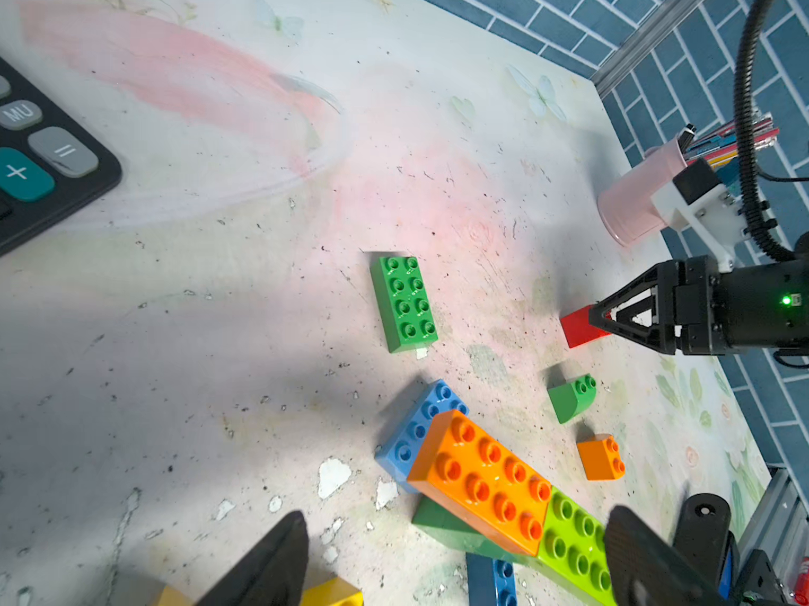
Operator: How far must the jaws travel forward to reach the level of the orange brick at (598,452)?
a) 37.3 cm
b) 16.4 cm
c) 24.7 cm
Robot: b)
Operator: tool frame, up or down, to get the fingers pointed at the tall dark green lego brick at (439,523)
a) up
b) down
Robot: b)
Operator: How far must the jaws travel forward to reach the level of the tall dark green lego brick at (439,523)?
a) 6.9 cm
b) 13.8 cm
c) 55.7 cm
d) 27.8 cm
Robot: a)
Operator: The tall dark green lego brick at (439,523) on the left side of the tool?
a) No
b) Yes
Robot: b)
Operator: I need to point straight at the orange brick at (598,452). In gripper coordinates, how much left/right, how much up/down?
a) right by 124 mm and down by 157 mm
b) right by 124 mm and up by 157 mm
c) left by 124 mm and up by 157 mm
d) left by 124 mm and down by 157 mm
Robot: a)
